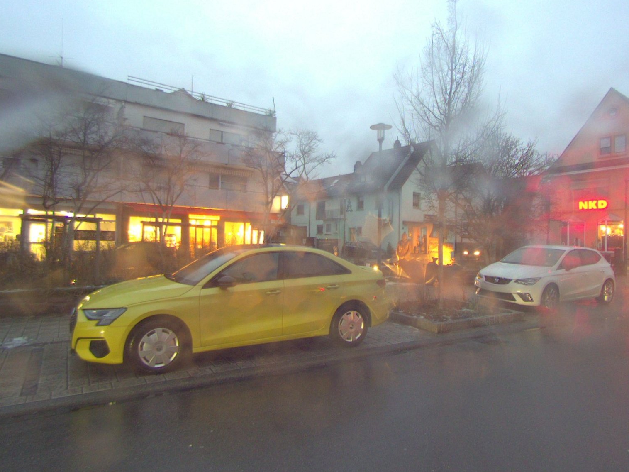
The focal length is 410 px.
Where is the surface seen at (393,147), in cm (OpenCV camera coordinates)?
(181, -197, 940)

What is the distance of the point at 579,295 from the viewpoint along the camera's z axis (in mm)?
9840

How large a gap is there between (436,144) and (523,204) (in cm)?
1229

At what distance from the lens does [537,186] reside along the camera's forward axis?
1760cm

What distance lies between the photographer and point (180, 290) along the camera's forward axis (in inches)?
191

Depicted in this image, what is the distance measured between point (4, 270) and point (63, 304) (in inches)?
90.8

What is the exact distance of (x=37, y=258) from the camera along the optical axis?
8784 millimetres

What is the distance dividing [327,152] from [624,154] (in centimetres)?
3013

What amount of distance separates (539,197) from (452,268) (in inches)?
310

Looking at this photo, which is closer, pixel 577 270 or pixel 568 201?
pixel 577 270

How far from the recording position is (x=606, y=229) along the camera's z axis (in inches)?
1232

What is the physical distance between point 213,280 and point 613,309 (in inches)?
362

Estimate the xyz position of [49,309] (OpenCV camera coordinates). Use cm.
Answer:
(-504, 134, 781)

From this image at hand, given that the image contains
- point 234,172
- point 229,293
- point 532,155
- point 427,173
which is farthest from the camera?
point 234,172

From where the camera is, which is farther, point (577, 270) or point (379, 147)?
point (379, 147)

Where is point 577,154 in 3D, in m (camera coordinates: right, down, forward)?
(21.53, -6.43, 33.26)

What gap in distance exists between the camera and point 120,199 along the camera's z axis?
22.7m

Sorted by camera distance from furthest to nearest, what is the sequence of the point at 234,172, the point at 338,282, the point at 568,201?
the point at 568,201 → the point at 234,172 → the point at 338,282

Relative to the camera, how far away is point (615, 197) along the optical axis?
31.0 metres

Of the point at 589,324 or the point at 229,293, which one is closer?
the point at 229,293

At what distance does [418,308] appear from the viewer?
26.9ft

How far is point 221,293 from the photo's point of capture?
5.02m

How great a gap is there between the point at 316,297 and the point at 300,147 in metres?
5.75
